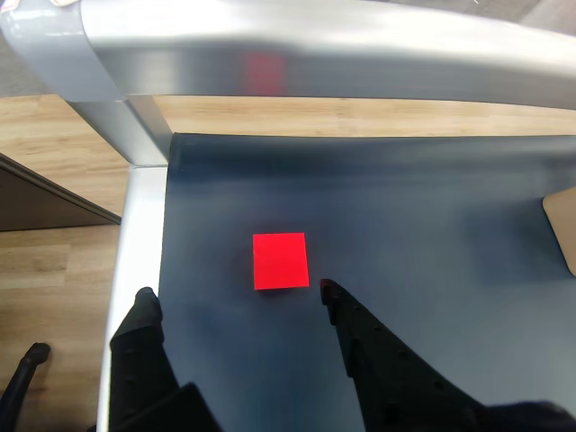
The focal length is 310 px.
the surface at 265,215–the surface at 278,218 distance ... 8 mm
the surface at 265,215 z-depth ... 204 mm
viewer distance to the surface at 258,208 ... 205 mm
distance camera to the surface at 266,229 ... 201 mm
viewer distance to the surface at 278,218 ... 204 mm
